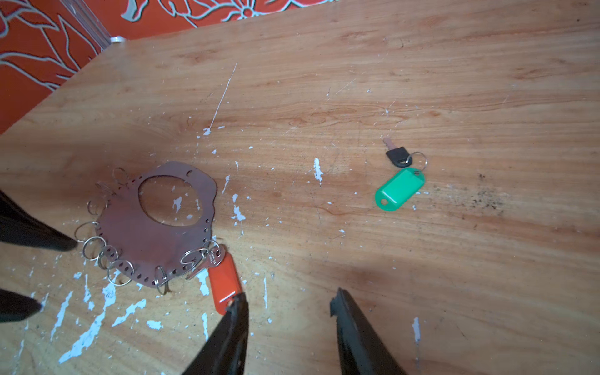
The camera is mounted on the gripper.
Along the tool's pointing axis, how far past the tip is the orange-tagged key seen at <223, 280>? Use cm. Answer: around 6.0 cm
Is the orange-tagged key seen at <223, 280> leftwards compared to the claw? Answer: yes
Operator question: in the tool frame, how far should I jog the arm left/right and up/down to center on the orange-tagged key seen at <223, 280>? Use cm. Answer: 5.9 cm to the left / 5.7 cm down
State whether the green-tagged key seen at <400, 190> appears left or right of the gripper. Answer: right
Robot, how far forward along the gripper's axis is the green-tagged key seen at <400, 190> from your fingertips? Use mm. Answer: around 98 mm
